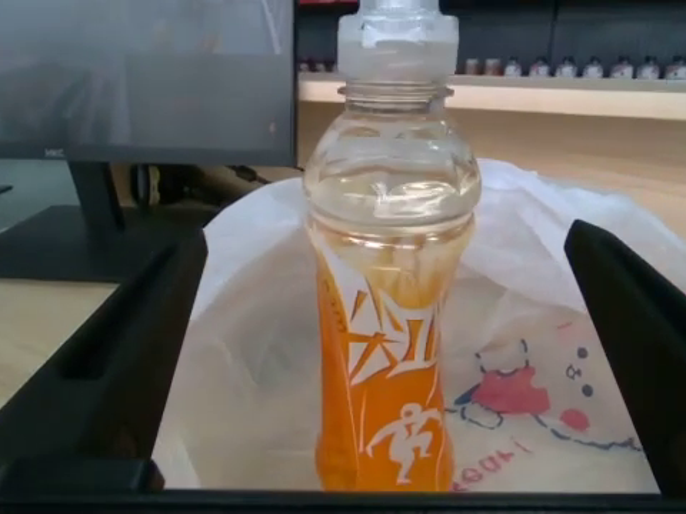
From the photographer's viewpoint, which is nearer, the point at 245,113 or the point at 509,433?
the point at 509,433

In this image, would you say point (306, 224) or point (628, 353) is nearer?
point (628, 353)

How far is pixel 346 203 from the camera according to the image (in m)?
0.147

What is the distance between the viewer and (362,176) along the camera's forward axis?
144 millimetres

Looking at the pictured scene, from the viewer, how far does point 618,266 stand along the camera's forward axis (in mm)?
101

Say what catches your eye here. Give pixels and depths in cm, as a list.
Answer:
- bag [572, 371]: 28.5 cm
- bottle [386, 316]: 15.7 cm

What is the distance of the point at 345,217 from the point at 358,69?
4.5 cm

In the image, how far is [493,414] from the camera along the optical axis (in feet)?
0.907

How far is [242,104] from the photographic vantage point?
41.5cm

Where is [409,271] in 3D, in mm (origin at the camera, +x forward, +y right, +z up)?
(150, 21, -5)

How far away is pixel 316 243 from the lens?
16.0 cm

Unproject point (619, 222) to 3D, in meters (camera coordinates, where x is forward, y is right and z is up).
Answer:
(0.251, 0.152, 0.019)

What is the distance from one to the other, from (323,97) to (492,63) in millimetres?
1206

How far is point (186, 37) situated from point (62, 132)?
156 mm

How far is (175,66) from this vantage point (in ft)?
1.373

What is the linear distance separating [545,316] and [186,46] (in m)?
0.369

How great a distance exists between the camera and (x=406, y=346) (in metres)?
0.164

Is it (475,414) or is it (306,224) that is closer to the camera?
(306,224)
